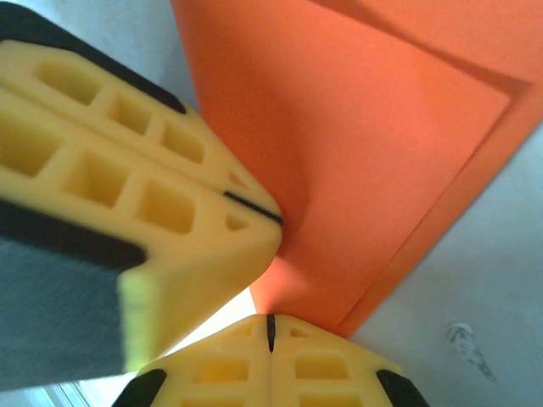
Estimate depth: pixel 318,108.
approx. 2.7 inches
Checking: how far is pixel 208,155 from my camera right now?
approx. 2.9 inches
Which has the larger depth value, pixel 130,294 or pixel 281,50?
pixel 281,50
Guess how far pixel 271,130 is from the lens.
approx. 3.1 inches
